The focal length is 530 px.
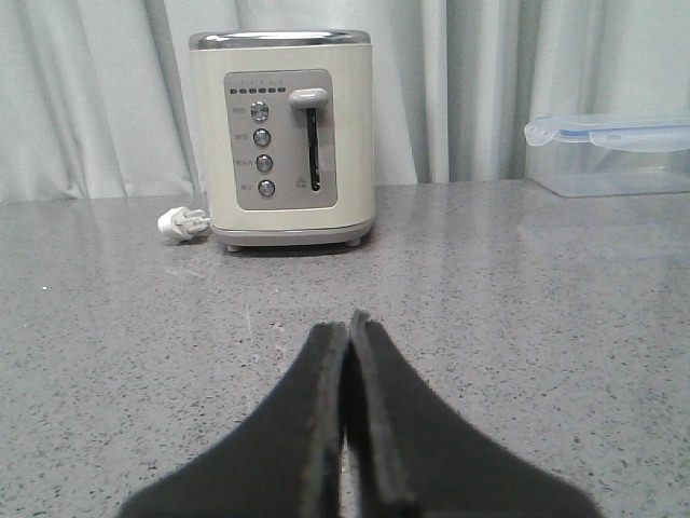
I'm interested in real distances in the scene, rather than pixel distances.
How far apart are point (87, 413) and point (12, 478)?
1.78 inches

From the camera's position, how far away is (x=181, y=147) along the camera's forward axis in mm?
678

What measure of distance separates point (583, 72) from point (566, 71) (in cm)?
2.9

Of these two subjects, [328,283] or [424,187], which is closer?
[328,283]

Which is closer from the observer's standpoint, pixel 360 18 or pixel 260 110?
pixel 260 110

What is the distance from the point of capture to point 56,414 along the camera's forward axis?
267 mm

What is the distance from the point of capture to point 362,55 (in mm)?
418

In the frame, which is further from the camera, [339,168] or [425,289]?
[339,168]

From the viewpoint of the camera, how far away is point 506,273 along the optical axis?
1.336ft

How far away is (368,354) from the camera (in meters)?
0.103

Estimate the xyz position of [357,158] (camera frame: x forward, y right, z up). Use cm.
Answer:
(43.6, 1.0, 6.3)

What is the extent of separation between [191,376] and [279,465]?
9.71 inches

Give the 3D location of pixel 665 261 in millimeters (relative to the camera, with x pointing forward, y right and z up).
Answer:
(417, 250, -21)

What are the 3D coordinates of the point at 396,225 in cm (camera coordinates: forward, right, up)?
(53.4, 5.1, 1.0)

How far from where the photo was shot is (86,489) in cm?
21.9

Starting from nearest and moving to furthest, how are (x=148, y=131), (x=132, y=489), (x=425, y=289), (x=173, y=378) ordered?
1. (x=132, y=489)
2. (x=173, y=378)
3. (x=425, y=289)
4. (x=148, y=131)

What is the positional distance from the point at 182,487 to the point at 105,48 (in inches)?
26.65

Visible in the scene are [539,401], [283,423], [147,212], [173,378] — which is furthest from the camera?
[147,212]

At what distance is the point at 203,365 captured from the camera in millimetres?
303

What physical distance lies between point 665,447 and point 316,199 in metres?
0.290

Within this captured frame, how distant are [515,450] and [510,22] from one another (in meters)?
0.557

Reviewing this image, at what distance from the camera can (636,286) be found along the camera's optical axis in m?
0.377

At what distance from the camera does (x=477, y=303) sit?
360mm
